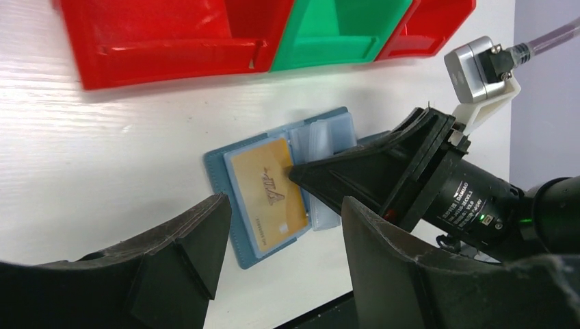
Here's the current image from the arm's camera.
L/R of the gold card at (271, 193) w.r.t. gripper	left
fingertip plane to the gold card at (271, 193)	6.3 centimeters
